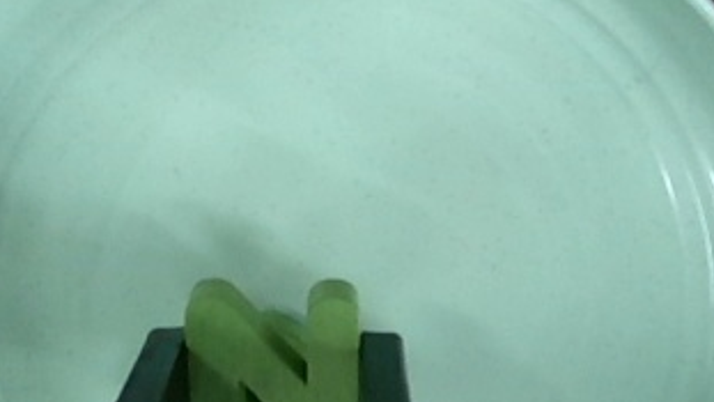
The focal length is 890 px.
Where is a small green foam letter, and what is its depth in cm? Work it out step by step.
Position in the image: (272, 377)
Edge pixels: (191, 379), (357, 379)
Apparent size = 357 − 191 = 166 px
Actual size ≈ 2.8 cm
Depth = focal length × actual size / apparent size = 890 × 2.8 / 166 = 15.0 cm
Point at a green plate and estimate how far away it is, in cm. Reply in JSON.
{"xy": [384, 67], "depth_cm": 19.1}
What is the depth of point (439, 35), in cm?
18.9
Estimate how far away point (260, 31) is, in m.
0.19
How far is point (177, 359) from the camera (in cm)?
14.9
